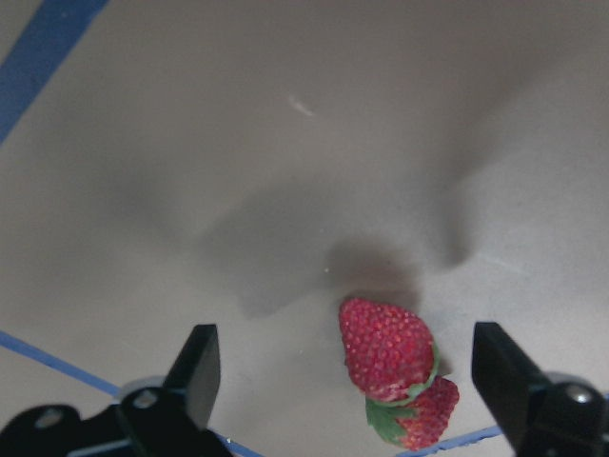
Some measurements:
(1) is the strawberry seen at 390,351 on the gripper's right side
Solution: Yes
